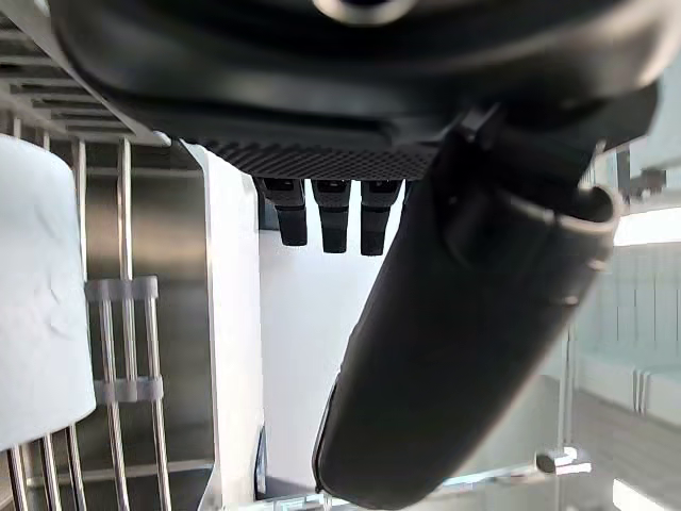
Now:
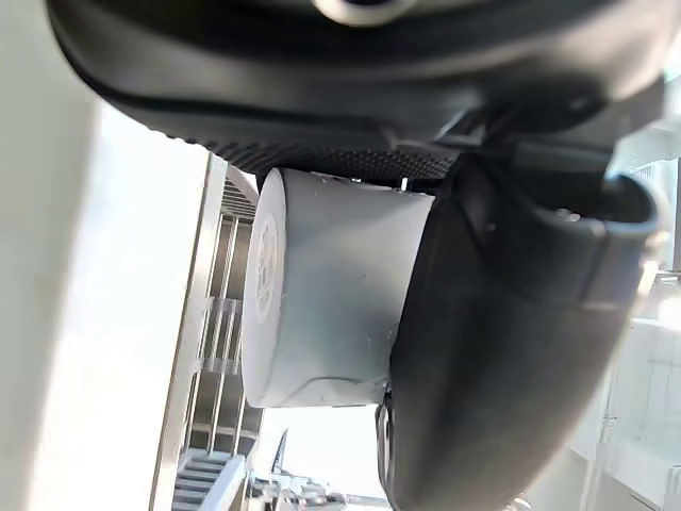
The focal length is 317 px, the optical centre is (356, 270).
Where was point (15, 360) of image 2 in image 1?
out of view
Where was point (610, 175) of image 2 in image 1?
on the gripper
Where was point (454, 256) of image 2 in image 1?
moved
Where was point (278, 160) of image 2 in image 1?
on the gripper
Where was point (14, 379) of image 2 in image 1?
out of view
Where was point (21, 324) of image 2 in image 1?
out of view
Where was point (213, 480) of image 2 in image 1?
out of view
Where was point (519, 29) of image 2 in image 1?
on the gripper
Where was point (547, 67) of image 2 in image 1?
on the gripper
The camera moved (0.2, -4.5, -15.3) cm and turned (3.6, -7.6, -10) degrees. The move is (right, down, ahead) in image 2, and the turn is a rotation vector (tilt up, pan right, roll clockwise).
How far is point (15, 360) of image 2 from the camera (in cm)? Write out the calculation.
Same point in image 1: out of view, so can't triangulate
Depth ~ 11.2 cm
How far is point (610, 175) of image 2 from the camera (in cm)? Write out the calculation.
Same point in image 1: it moves with the camera, so can't triangulate
Depth ~ 5.1 cm
